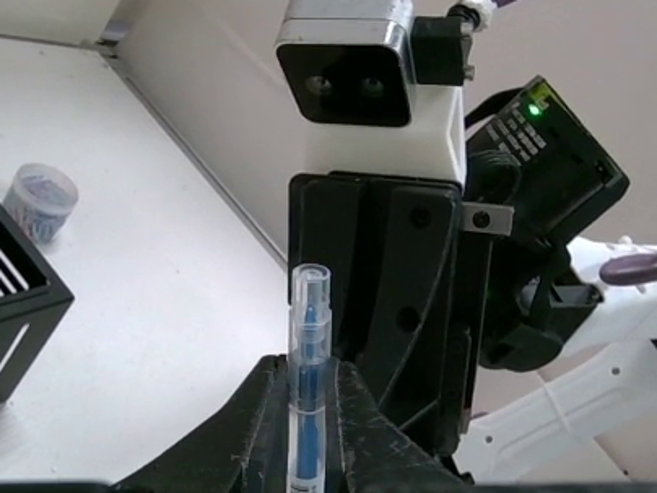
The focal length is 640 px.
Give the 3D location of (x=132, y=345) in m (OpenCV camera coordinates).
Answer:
(-0.187, 0.095, 0.605)

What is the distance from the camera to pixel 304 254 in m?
0.22

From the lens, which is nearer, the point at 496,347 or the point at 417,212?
the point at 417,212

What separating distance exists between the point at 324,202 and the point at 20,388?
15.58 inches

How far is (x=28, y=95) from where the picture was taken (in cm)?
77.7

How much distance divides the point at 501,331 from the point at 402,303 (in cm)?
13.3

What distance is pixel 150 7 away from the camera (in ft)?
3.32

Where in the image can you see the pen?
(303,441)

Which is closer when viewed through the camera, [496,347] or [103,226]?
[496,347]

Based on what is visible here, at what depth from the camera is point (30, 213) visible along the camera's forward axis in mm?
591

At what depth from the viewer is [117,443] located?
520 mm

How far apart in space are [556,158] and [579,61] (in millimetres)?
537

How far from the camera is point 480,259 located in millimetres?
232

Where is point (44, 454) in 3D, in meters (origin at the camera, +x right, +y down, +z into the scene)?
(-0.216, 0.158, 0.472)

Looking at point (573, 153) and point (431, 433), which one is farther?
point (573, 153)

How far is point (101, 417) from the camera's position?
527 mm

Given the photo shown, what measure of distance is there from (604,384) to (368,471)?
482 mm

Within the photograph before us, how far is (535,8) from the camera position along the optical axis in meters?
0.75
